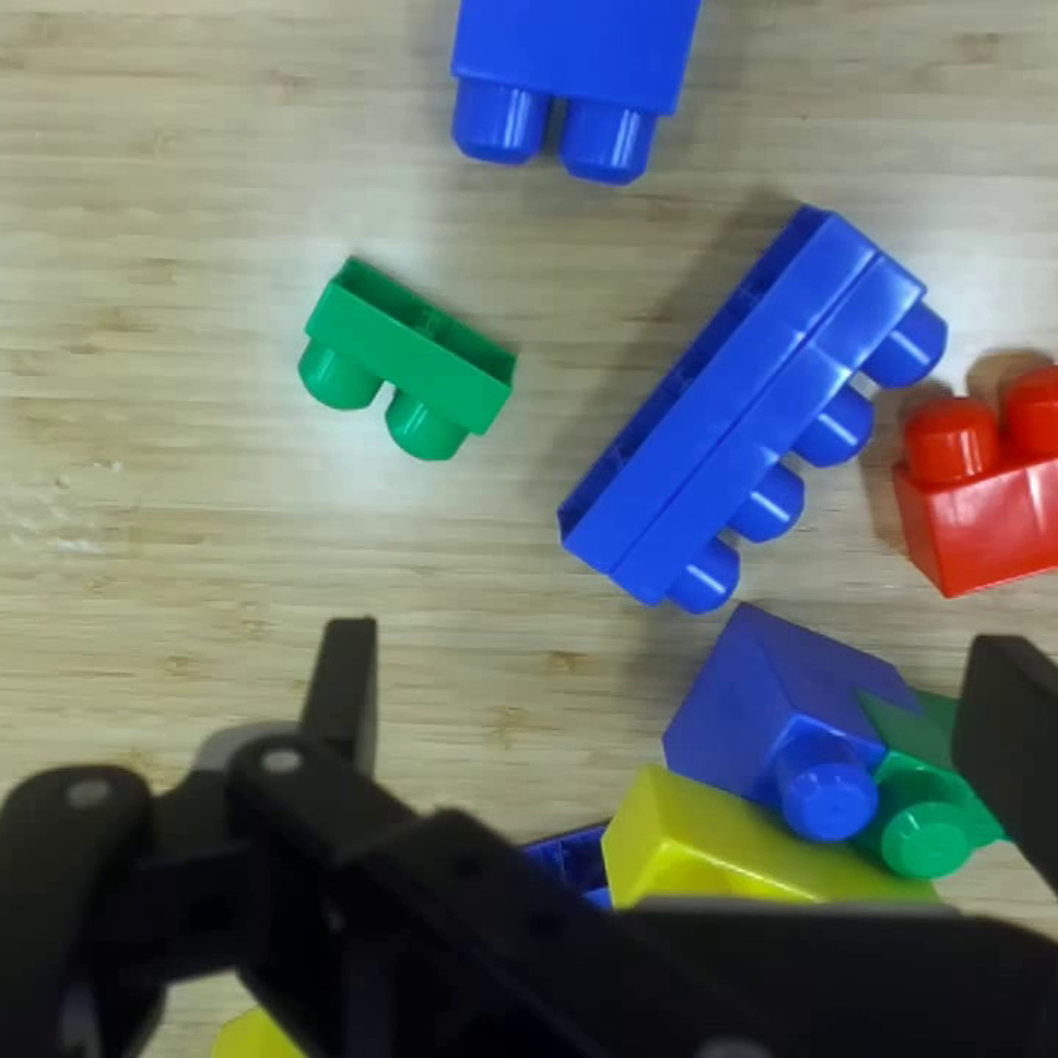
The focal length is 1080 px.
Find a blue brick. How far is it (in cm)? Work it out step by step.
Pixel: (589, 53)
Opposite edges: (457, 92), (679, 92)
Span in the image = 679 - 457 = 222 px
Actual span ≈ 6.1 cm
Depth = focal length × actual span / span in the image = 1080 × 6.1 / 222 = 29.7 cm
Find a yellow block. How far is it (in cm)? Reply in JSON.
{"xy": [694, 842], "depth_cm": 28.7}
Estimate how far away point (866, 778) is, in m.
0.295
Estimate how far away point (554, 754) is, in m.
0.410
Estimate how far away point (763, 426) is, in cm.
32.1
